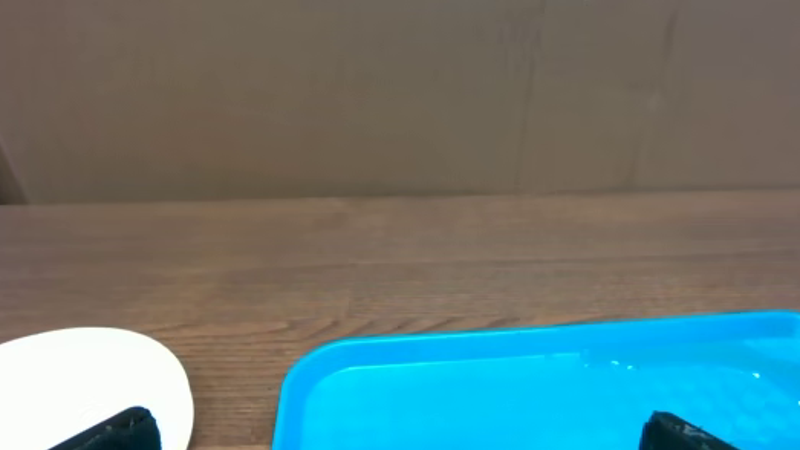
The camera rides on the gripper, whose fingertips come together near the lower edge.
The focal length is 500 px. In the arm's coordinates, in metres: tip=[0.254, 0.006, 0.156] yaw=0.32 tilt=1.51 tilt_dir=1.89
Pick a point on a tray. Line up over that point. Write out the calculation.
Tray: at (522, 426)
Spot straight below the gripper: below the picture
Offset right in the picture ~ 0.074 m
Offset up in the picture ~ 0.145 m
Picture right, in the arm's axes = (cos(yaw), sin(yaw)) = (cos(0.32), sin(0.32)) = (0.949, 0.315)
Picture up, in the arm's axes = (-sin(yaw), cos(yaw)) = (-0.315, 0.949)
Move = offset right * picture right + offset up * picture up = 0.074 * (0.949, 0.315) + 0.145 * (-0.315, 0.949) = (0.025, 0.161) m
Goal = tip + move = (0.254, 0.006) + (0.025, 0.161) = (0.279, 0.167) m
Length of the move = sqrt(0.025**2 + 0.161**2) = 0.163 m
Lined up already (within 0.02 m)? 0.163 >= 0.02, so no
